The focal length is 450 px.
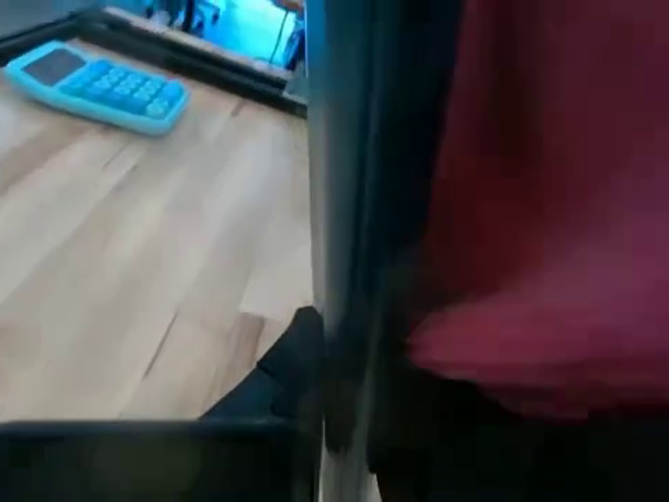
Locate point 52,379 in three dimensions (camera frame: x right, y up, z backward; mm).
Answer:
(-147, -67, -222)

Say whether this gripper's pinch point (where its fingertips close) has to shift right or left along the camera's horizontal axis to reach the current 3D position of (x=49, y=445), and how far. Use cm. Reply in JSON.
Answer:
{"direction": "left", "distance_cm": 2.4}

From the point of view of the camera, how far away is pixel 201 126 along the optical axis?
49.5 centimetres

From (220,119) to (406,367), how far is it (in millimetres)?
507

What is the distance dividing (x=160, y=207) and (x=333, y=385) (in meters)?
0.32

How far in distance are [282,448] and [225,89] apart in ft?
2.02

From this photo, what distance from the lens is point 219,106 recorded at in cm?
55.0

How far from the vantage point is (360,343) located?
7.4 centimetres

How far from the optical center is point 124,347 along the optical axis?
25.3 cm

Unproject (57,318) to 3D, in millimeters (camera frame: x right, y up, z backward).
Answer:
(-162, -40, -251)

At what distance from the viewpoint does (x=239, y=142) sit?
19.42 inches

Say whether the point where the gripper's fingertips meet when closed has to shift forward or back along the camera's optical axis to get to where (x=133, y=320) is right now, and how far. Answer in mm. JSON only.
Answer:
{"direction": "forward", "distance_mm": 159}

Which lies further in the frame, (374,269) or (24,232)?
(24,232)

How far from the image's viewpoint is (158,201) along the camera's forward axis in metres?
0.37

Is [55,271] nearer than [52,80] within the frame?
Yes

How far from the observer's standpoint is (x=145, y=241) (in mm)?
325

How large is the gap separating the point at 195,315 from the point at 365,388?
23.5cm

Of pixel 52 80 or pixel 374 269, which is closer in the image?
pixel 374 269

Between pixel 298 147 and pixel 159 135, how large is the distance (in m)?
0.16

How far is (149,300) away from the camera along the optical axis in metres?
0.28

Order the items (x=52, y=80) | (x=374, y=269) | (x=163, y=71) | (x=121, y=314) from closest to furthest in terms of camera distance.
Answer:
(x=374, y=269)
(x=121, y=314)
(x=52, y=80)
(x=163, y=71)

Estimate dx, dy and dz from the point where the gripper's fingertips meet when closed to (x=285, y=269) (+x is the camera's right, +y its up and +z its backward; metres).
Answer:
(-0.042, 0.005, -0.247)

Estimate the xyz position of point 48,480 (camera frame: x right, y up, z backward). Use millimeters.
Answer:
(-23, -18, -34)

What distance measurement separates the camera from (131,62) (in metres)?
0.57

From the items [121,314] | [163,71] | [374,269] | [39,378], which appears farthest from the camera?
[163,71]

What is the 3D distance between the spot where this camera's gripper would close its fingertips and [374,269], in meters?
0.05

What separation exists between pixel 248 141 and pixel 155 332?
29.3 cm
